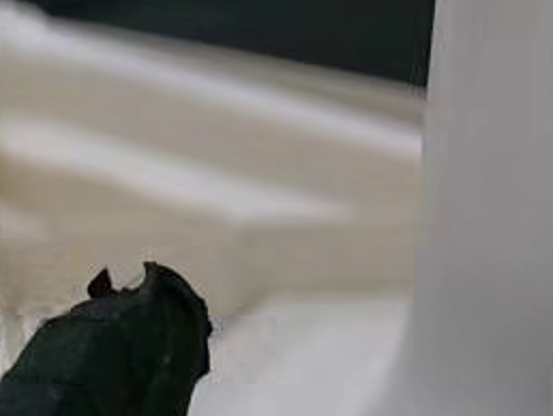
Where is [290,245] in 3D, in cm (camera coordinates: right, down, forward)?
(0.6, 1.5, 34.4)

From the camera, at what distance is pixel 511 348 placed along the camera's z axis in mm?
67

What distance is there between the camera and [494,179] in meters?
0.066

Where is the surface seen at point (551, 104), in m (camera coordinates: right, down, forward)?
(0.020, -0.008, 0.062)

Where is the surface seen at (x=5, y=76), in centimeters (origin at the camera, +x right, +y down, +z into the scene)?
(-15.1, -7.5, 52.1)

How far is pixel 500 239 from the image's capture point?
0.067 meters

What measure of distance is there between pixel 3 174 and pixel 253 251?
0.140 metres

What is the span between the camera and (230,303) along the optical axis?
0.340 m

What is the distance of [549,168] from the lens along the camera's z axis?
63 millimetres

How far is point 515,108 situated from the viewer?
0.210ft

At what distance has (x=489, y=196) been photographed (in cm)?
6.7

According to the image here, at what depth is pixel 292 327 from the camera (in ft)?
1.094

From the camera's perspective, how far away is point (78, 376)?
0.247 feet
